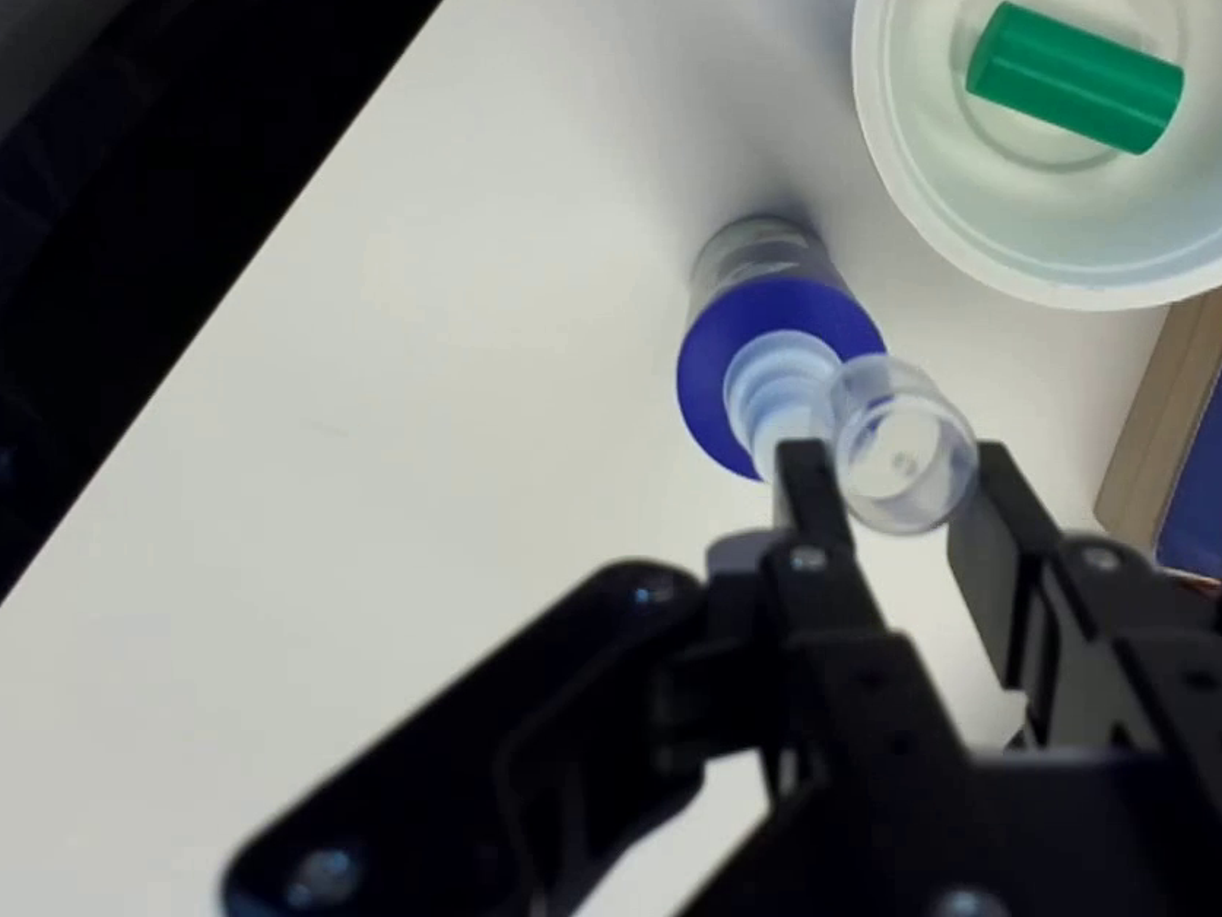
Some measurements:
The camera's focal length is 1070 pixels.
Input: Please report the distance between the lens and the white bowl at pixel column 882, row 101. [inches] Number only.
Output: 13
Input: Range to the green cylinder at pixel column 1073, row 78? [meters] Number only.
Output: 0.34
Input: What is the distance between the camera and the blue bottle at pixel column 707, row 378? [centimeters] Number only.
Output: 26
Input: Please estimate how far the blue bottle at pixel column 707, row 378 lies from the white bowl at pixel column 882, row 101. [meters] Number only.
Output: 0.11
